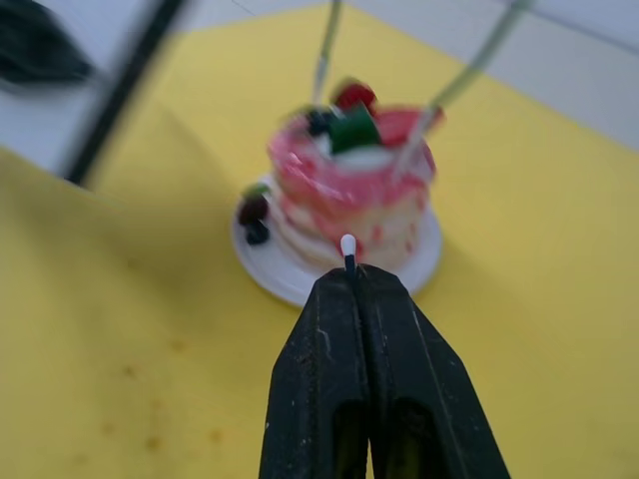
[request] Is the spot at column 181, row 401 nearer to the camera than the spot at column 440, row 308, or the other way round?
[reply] The spot at column 181, row 401.
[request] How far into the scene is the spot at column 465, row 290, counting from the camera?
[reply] About 0.212 metres.
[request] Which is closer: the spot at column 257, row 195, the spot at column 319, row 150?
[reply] The spot at column 319, row 150.
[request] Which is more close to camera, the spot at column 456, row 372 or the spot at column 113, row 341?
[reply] The spot at column 456, row 372.
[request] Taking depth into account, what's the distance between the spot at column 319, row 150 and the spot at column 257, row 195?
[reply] About 0.055 metres.
